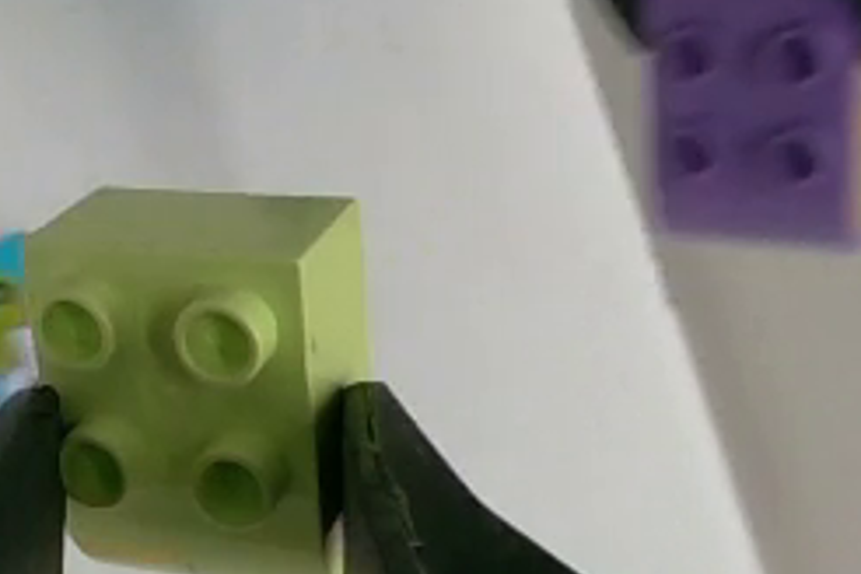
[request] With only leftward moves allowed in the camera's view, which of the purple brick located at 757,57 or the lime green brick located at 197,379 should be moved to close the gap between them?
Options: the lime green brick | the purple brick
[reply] the purple brick
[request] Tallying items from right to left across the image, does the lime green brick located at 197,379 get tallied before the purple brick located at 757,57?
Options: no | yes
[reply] no
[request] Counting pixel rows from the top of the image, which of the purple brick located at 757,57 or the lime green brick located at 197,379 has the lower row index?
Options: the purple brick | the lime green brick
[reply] the purple brick
